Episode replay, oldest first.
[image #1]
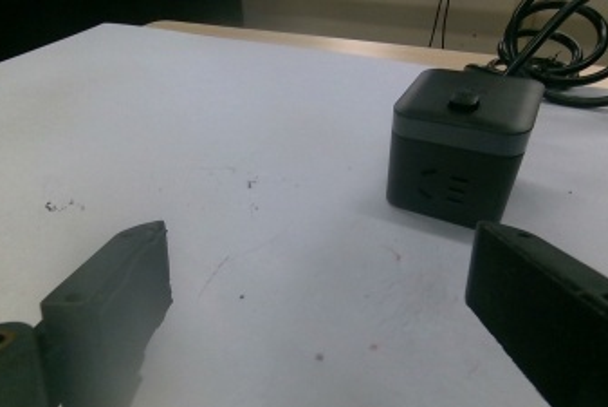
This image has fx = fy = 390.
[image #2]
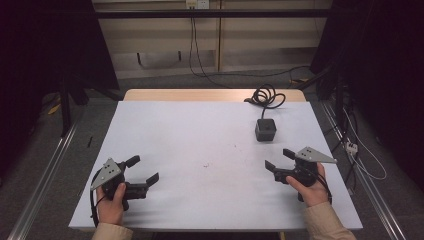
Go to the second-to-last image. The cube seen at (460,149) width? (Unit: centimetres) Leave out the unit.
5.7

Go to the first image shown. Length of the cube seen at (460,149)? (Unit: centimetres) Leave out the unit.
8.3

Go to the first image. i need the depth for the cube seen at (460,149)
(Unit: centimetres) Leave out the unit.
17.4

